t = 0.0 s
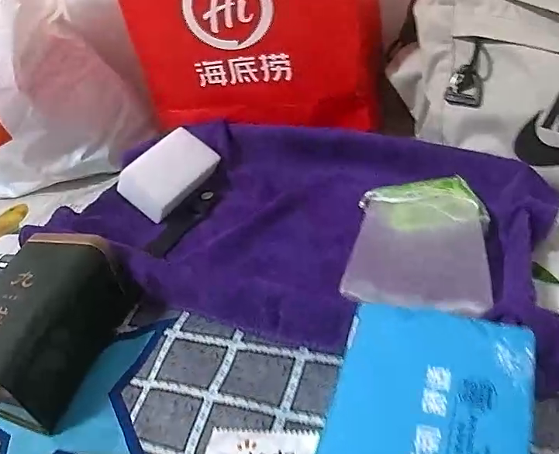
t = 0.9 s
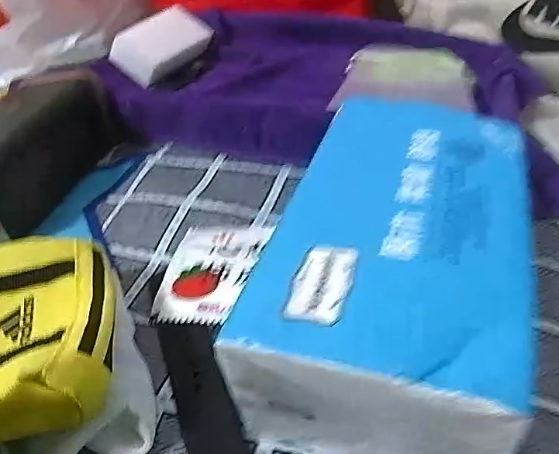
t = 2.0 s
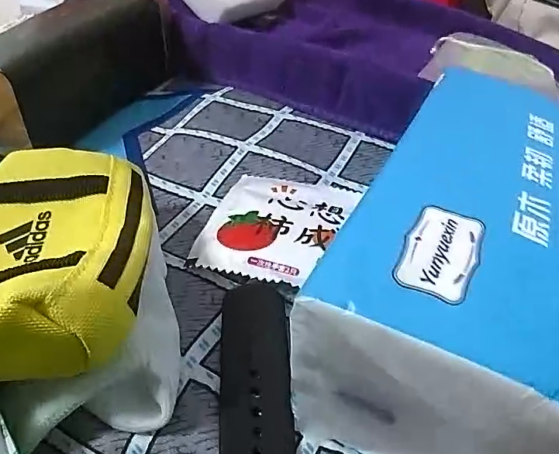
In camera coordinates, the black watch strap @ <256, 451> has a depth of 4.5 inches.
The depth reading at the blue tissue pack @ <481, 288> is 3.6 inches.
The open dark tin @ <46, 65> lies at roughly 8.2 inches from the camera.
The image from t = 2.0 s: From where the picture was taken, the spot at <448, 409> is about 3.5 inches away.
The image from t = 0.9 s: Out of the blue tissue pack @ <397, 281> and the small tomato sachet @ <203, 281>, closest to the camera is the blue tissue pack.
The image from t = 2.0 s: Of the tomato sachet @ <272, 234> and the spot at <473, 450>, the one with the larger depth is the tomato sachet @ <272, 234>.
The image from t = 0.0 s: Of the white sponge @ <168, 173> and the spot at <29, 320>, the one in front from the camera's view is the spot at <29, 320>.
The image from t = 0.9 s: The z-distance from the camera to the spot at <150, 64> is 14.9 inches.
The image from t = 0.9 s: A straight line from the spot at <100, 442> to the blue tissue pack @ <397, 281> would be 4.5 inches long.
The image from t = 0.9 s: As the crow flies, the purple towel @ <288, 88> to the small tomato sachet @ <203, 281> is 8.2 inches.
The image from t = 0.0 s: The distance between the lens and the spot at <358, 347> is 8.0 inches.
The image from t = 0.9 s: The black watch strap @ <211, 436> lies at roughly 6.0 inches from the camera.
